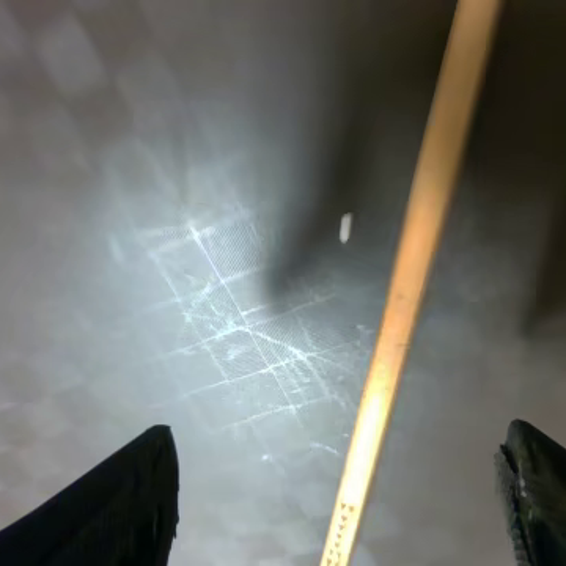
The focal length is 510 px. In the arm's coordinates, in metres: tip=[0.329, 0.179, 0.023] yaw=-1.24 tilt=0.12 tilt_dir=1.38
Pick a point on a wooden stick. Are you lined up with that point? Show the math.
Wooden stick: pixel (469, 44)
Where the gripper would land: (343, 378)
Gap right in the picture ≈ 0.023 m
Gap up in the picture ≈ 0.073 m
Picture right, in the arm's axes = (cos(yaw), sin(yaw)) = (cos(-1.24), sin(-1.24)) = (0.325, -0.946)
Picture up, in the arm's axes = (-sin(yaw), cos(yaw)) = (0.946, 0.325)
Move = gap right · picture right + gap up · picture up = 0.023 · (0.325, -0.946) + 0.073 · (0.946, 0.325) = (0.077, 0.002) m
New position = tip + move = (0.329, 0.179) + (0.077, 0.002) = (0.406, 0.181) m
Distance to move = √(0.077² + 0.002²) = 0.077 m
Lined up (within 0.02 m)? 0.077 ≥ 0.02, so no
